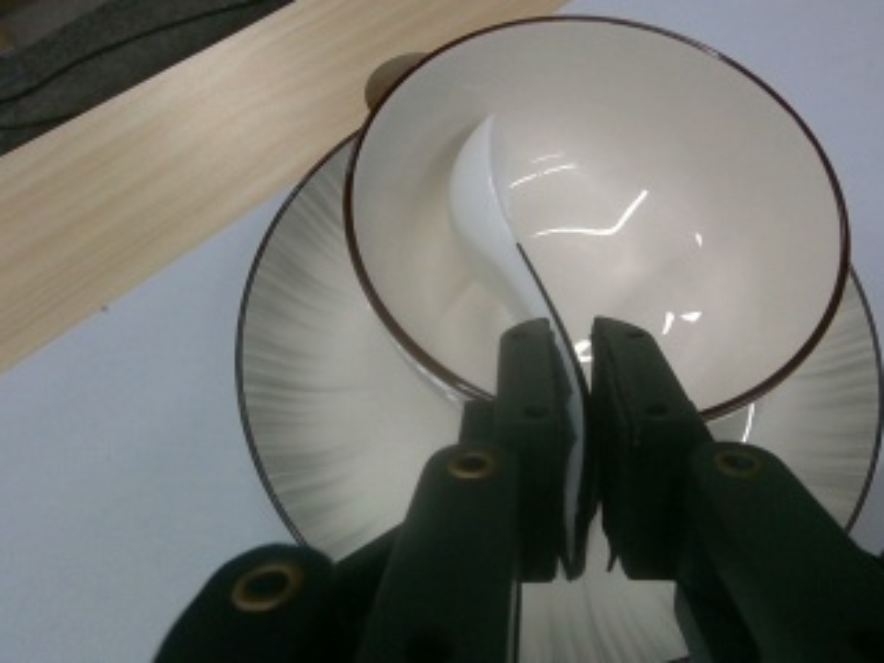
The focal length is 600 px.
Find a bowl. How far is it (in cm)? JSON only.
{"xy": [669, 186], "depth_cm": 18.1}
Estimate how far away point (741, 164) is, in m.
0.165
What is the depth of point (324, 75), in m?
0.268
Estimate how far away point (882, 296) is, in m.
0.215
